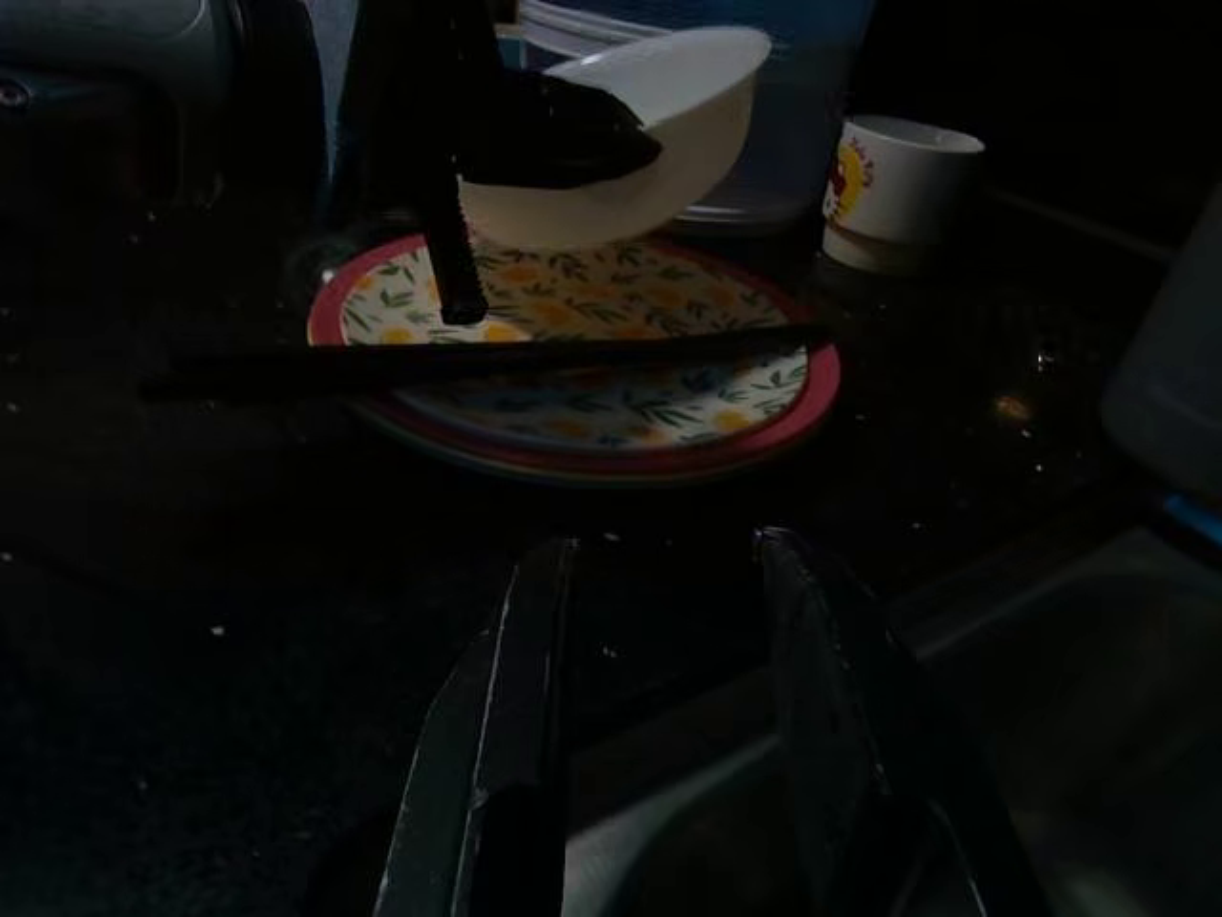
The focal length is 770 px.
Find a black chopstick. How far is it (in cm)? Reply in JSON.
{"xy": [499, 356], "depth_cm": 27.3}
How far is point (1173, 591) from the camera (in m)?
0.311
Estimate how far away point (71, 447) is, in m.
0.248
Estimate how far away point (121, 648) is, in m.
0.190
